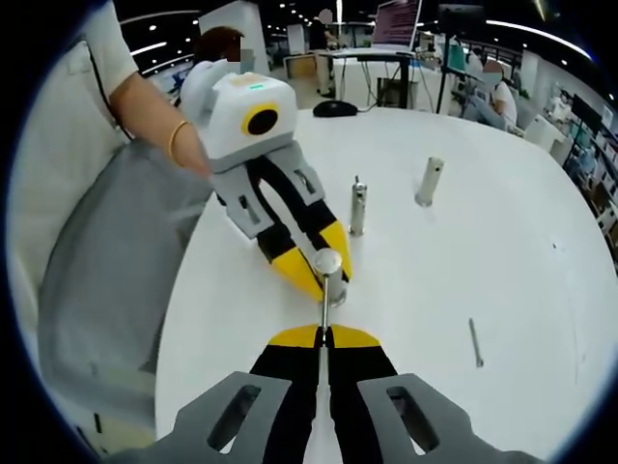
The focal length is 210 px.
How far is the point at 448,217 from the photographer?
0.746 ft

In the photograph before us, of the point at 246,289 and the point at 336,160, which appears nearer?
the point at 246,289

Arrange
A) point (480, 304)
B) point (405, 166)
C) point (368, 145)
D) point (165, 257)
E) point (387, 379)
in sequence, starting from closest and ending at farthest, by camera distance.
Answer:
point (387, 379) → point (480, 304) → point (165, 257) → point (405, 166) → point (368, 145)

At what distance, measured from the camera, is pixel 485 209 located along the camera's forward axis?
23.0 cm

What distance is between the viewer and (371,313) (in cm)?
17.0

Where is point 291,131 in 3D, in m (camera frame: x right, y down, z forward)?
(-0.022, -0.082, 0.147)

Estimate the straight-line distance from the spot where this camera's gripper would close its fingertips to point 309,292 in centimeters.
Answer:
3.0

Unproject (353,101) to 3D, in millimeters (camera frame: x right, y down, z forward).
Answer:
(342, -1315, 1670)

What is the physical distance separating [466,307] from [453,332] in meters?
0.03

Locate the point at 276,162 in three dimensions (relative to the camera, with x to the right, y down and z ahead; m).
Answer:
(-0.035, -0.060, 0.160)

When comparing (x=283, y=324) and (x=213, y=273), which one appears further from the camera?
(x=213, y=273)

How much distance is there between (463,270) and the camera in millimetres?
182

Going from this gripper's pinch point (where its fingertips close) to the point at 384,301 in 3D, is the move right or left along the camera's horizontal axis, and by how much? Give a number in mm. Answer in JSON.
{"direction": "right", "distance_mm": 57}

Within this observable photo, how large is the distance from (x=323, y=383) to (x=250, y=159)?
192 mm

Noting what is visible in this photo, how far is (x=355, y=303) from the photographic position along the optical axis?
0.583 feet

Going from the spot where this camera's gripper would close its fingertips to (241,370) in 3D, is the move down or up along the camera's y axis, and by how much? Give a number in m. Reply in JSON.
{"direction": "down", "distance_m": 0.059}

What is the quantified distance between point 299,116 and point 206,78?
0.42 meters

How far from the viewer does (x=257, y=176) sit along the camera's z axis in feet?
0.56

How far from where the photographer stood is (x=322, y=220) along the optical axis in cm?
16.1

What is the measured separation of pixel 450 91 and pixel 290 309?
2237mm

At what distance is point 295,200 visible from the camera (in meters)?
0.17

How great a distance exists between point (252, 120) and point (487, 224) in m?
0.30

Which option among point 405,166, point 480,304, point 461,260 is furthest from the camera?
point 405,166

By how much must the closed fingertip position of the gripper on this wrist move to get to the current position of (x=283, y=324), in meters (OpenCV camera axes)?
(-0.036, 0.018, 0.046)

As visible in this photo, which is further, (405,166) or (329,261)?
(405,166)

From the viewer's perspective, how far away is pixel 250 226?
141mm

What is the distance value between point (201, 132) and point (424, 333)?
24.2cm
